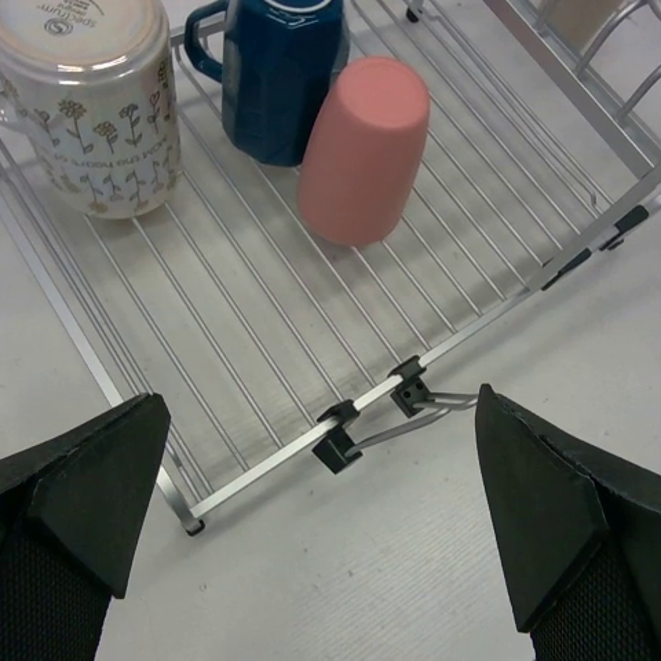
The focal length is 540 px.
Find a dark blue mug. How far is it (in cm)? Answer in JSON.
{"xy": [281, 76], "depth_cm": 31.5}
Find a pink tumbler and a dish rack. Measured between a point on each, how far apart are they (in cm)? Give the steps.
Pink tumbler: at (364, 152), depth ~ 29.5 cm
Dish rack: at (254, 331), depth ~ 38.7 cm
Offset in the image plane ~ 12.4 cm
Depth offset = 38.7 - 29.5 = 9.2 cm
Total distance = sqrt(offset in the image plane**2 + depth offset**2) = sqrt(12.4**2 + 9.2**2) = 15.4 cm
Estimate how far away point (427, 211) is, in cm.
45.0
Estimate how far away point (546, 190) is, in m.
0.480
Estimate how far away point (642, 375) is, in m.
0.438
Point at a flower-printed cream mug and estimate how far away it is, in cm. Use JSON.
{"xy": [81, 110], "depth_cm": 25.8}
